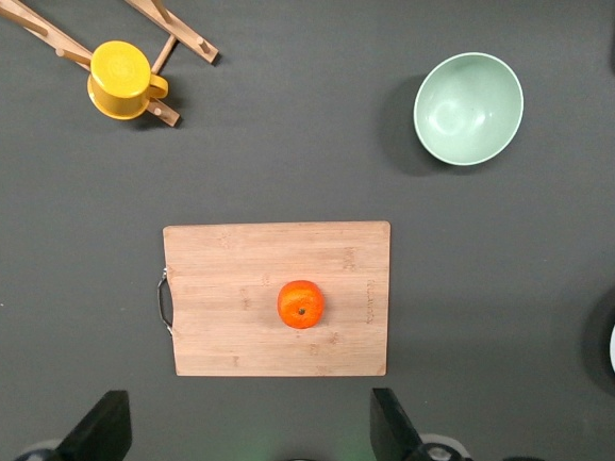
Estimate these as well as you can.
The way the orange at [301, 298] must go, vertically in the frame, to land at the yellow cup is up.
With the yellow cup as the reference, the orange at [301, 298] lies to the right in the picture.
